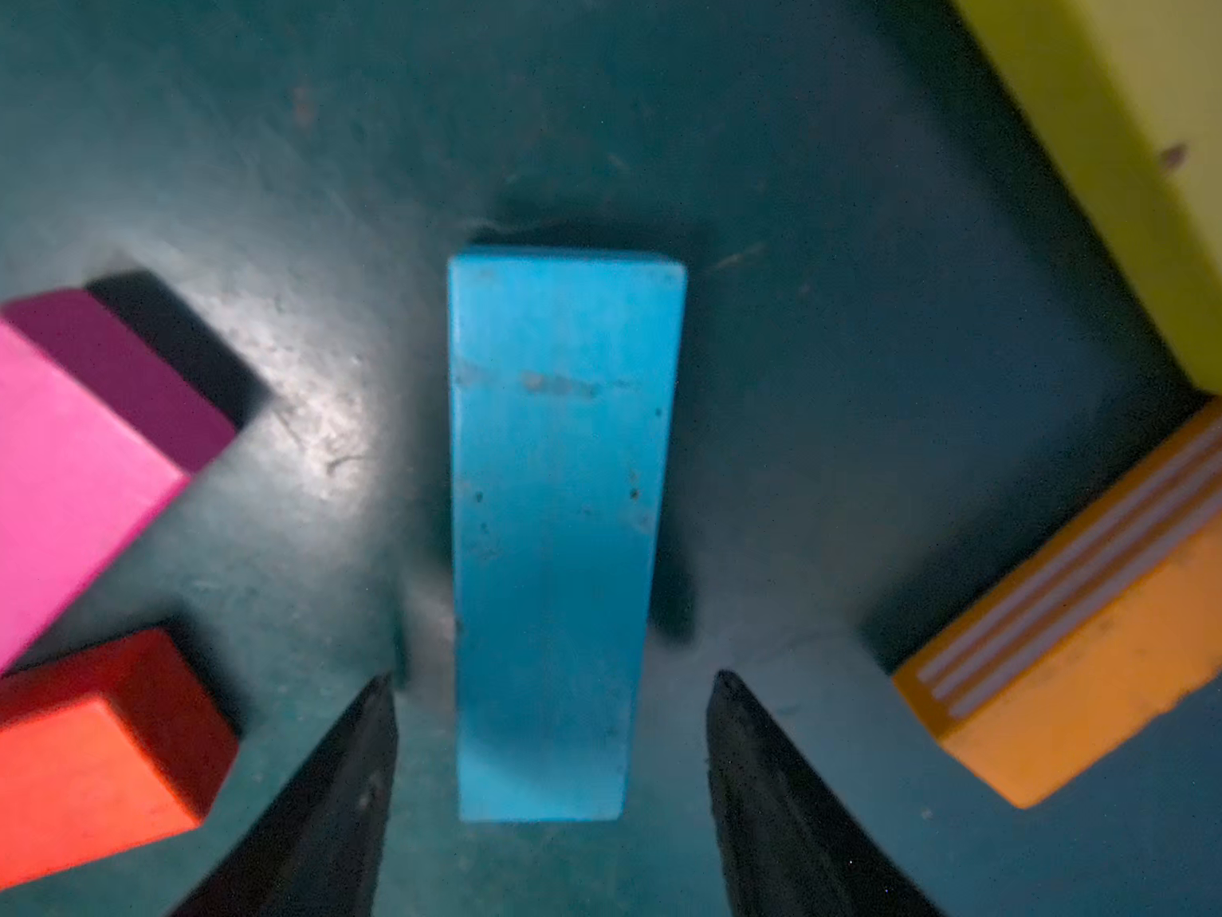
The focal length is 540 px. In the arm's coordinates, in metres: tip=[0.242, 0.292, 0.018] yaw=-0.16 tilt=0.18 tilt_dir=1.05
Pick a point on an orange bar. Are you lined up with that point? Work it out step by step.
Orange bar: pixel (80, 765)
Going straight down, the gripper lands at: (541, 727)
Error right in the image ~ -0.073 m
Error up in the image ~ 0.001 m
Image right, in the arm's axes = (cos(yaw), sin(yaw)) = (cos(-0.16), sin(-0.16)) = (0.987, -0.159)
Image up, in the arm's axes = (-sin(yaw), cos(yaw)) = (0.159, 0.987)
Move = error right * image right + error up * image up = -0.073 * (0.987, -0.159) + 0.001 * (0.159, 0.987) = (-0.072, 0.013) m
New position = tip + move = (0.242, 0.292) + (-0.072, 0.013) = (0.170, 0.305) m
Distance to move = sqrt((-0.072)**2 + 0.013**2) = 0.073 m
Lined up (within 0.02 m)? 0.073 >= 0.02, so no
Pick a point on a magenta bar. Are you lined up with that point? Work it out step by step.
Magenta bar: pixel (54, 436)
Going straight down, the gripper lands at: (541, 727)
Error right in the image ~ -0.063 m
Error up in the image ~ 0.054 m
Image right, in the arm's axes = (cos(yaw), sin(yaw)) = (cos(-0.16), sin(-0.16)) = (0.987, -0.159)
Image up, in the arm's axes = (-sin(yaw), cos(yaw)) = (0.159, 0.987)
Move = error right * image right + error up * image up = -0.063 * (0.987, -0.159) + 0.054 * (0.159, 0.987) = (-0.054, 0.063) m
New position = tip + move = (0.242, 0.292) + (-0.054, 0.063) = (0.188, 0.355) m
Distance to move = sqrt((-0.054)**2 + 0.063**2) = 0.083 m
Lined up (within 0.02 m)? 0.083 >= 0.02, so no
